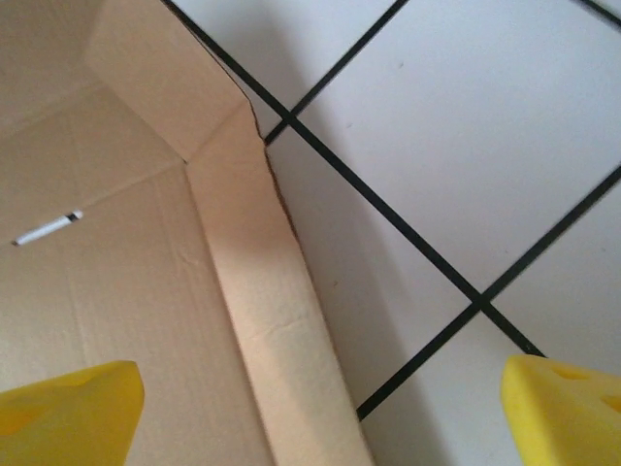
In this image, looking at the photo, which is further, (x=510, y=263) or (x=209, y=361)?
(x=209, y=361)

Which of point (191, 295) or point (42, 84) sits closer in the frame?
point (191, 295)

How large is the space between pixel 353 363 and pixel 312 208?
0.195 feet

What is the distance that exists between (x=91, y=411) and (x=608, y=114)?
0.560ft

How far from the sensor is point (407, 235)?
0.139 metres

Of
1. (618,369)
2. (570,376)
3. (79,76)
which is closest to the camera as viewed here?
(570,376)

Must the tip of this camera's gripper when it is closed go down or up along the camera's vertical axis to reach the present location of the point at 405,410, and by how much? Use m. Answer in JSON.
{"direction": "down", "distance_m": 0.026}

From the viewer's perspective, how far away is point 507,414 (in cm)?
9.1

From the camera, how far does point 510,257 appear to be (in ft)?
0.427

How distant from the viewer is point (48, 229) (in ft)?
0.576

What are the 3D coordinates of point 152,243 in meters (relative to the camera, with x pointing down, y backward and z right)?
(0.003, -0.162, -0.067)

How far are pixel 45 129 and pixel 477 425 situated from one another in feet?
0.732

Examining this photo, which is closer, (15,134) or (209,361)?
(209,361)

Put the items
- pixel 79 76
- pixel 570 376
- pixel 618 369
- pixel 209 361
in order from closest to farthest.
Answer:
pixel 570 376 → pixel 618 369 → pixel 209 361 → pixel 79 76

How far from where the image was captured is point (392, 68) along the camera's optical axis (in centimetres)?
14.6

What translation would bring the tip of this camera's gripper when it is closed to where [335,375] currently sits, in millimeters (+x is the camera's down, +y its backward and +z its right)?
(16, -46, 7)

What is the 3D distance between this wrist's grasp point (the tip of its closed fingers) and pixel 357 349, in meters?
0.048

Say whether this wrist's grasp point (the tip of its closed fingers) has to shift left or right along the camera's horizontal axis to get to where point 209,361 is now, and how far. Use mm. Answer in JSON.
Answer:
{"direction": "left", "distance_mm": 42}

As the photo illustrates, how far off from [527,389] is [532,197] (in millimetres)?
73

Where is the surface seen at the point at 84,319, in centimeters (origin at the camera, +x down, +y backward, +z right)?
(3.6, -16.6, -9.8)

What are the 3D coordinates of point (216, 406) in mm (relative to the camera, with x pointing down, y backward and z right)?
(66, -148, -36)

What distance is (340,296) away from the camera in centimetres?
14.2

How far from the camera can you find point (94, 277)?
167mm

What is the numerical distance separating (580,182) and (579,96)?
0.098 ft

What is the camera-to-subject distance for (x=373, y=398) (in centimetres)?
13.5

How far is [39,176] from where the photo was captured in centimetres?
18.0

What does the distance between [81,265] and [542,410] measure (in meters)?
0.177
